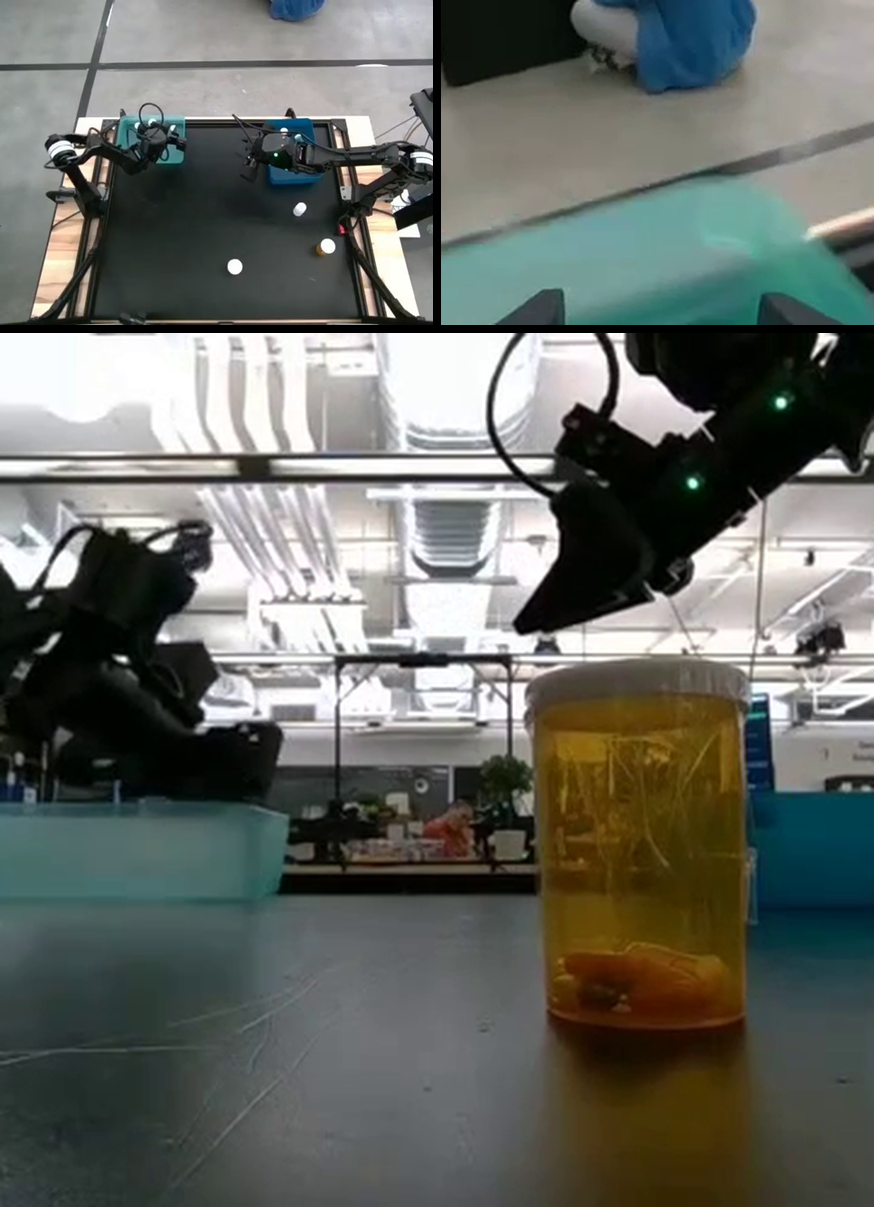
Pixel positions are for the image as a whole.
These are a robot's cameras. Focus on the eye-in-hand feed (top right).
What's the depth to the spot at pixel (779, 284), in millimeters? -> About 152 mm from the camera.
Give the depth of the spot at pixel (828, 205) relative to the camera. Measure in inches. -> Roughly 60.4 in from the viewpoint.
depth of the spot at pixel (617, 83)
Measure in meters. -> 2.177 m or so.
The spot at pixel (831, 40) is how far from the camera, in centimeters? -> Close to 235.3 cm.
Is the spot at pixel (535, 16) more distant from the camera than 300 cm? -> No
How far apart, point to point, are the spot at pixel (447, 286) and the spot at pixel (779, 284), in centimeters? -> Roughly 8.4 cm in a straight line.
